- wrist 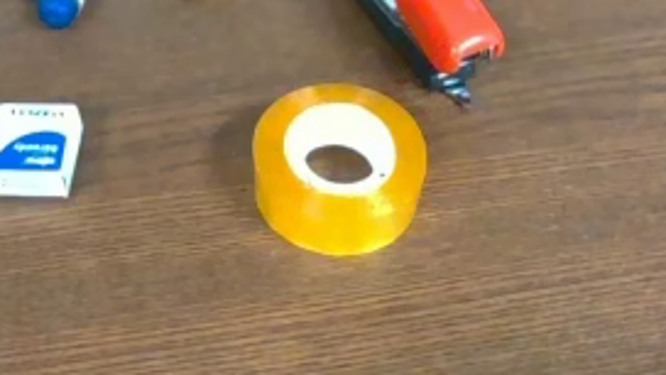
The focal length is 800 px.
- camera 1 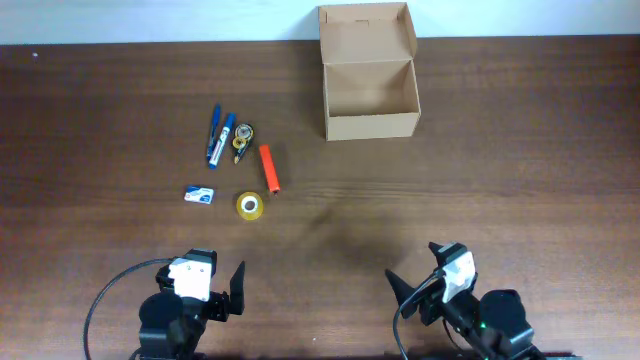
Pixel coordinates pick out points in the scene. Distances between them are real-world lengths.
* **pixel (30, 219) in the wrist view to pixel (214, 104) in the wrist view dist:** 7.5 cm.
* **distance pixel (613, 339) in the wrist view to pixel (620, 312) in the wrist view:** 1.0 cm.
